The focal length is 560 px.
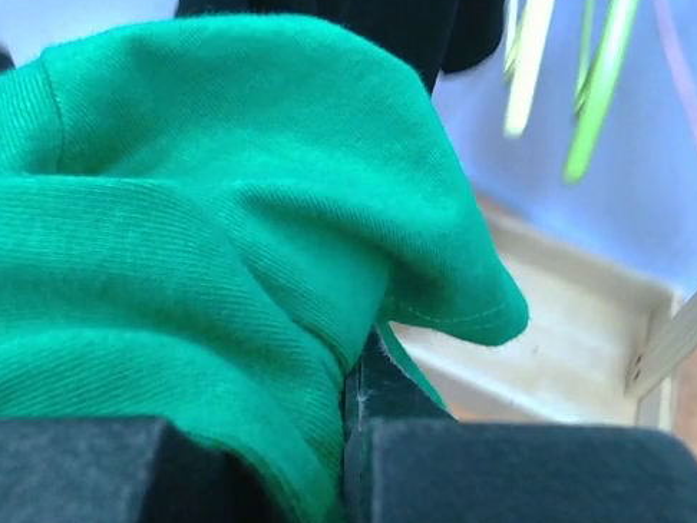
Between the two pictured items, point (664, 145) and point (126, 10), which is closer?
point (664, 145)

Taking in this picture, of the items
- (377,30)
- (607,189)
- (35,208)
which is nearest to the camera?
(35,208)

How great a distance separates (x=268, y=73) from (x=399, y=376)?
58mm

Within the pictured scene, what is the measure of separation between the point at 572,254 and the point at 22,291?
671mm

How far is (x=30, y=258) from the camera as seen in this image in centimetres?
7.1

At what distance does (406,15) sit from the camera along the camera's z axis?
452 mm

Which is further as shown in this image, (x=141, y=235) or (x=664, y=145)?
(x=664, y=145)

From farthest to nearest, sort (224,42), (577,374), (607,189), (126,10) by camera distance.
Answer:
(126,10) > (607,189) > (577,374) > (224,42)

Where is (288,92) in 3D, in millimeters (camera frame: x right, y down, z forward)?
(-11, -30, 100)

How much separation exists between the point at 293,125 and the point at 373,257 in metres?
0.028

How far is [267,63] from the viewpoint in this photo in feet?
0.321

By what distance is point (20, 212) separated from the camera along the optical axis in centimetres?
7.2

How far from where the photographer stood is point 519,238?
0.683 metres

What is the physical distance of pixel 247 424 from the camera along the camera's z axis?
0.067 metres

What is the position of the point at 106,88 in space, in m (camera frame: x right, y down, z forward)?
(-0.039, -0.028, 0.090)

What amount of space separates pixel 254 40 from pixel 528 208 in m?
0.739

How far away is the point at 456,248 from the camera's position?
0.111 meters

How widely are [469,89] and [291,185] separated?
698 millimetres

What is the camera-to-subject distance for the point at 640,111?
0.609 m

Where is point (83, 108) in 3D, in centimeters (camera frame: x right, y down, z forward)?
(-4.2, -2.4, 8.9)

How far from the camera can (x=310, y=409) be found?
82 mm

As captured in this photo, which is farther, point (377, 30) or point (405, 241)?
point (377, 30)

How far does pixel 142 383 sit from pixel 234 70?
0.184 ft
